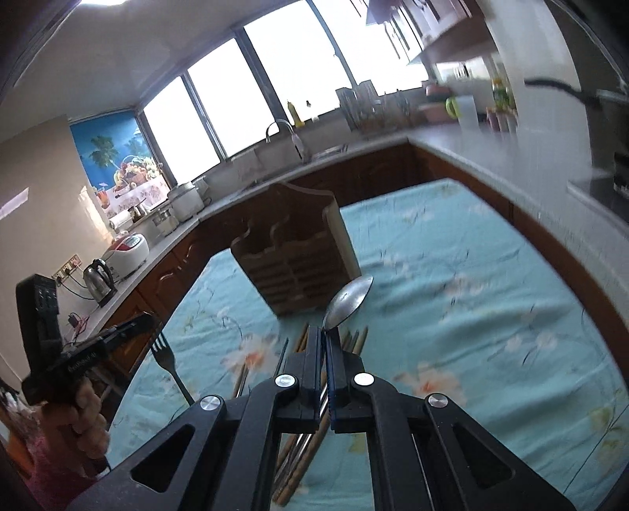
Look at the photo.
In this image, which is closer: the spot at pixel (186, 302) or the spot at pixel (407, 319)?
The spot at pixel (407, 319).
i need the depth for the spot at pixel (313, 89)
1.48 metres.
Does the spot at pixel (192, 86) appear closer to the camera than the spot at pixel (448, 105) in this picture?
Nope.
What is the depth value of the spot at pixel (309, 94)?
1.50 metres.
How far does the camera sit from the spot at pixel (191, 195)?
1.64 metres.
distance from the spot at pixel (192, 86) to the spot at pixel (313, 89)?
1.11 metres.
